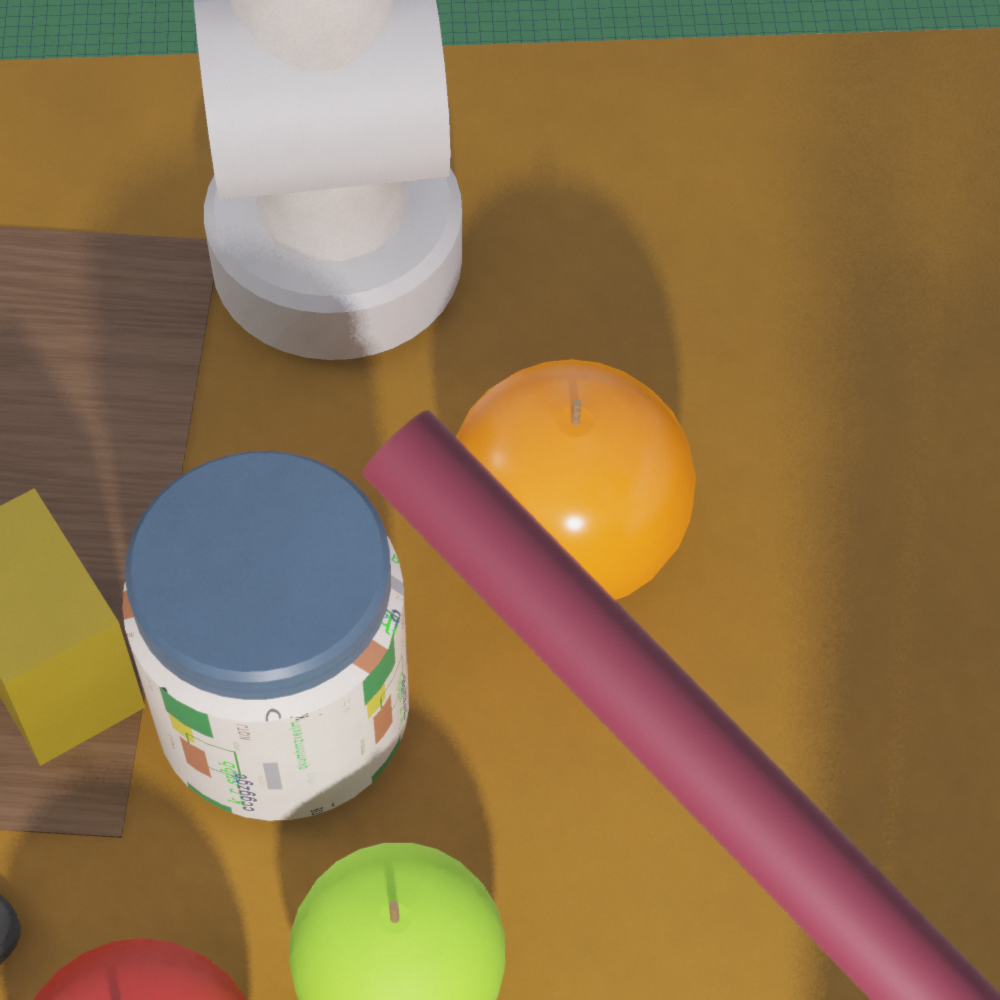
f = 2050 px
From the lens, the jar @ (269,633) is about 54 cm away.
In this image, the depth of the block @ (56,637) is roughly 58 cm.
The real-world distance between the spot at pixel (252,150) and the block @ (56,637) is approximately 16 cm.
